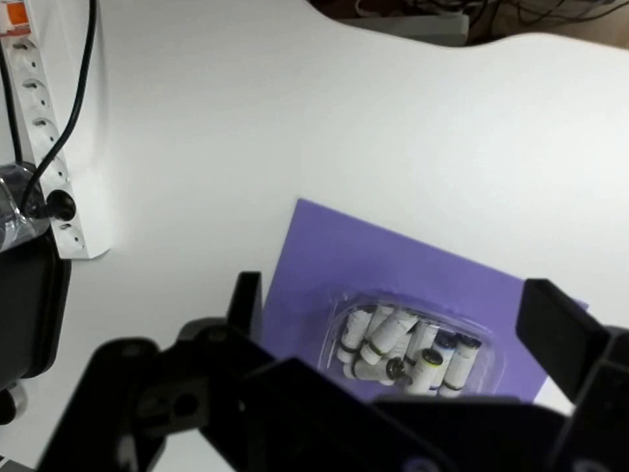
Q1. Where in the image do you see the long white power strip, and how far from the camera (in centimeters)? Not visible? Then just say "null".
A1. (39, 105), 54.6 cm

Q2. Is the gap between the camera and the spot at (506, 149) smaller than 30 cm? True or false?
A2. False

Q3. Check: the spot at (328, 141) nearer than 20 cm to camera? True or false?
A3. False

